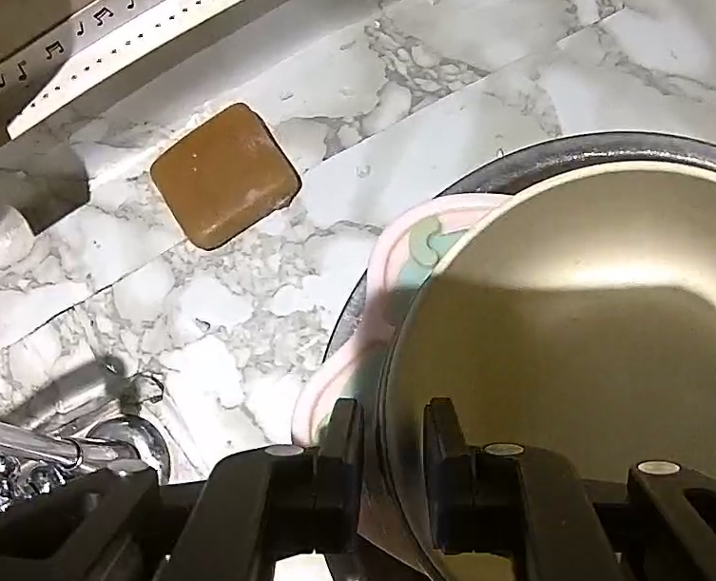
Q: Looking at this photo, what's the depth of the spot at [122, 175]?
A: 11.7 inches
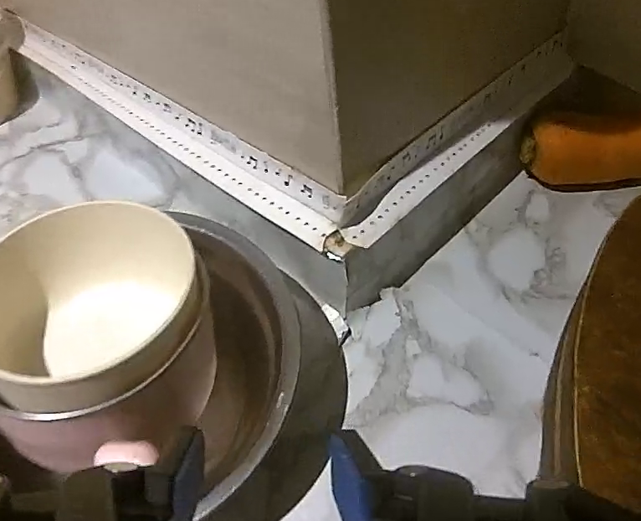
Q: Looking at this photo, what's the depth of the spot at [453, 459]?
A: 11.4 inches
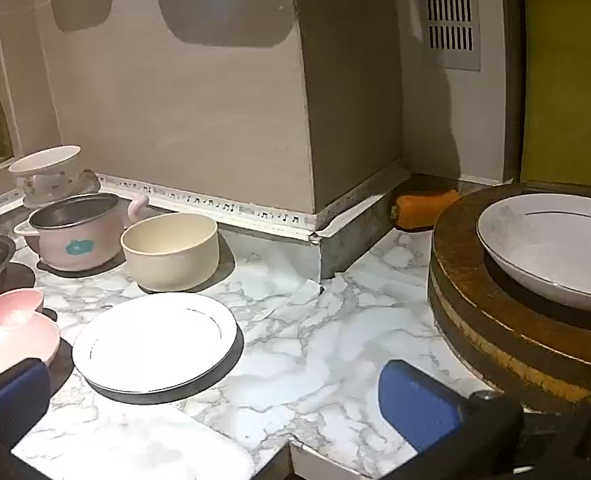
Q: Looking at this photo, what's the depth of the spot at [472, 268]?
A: 17.5 inches
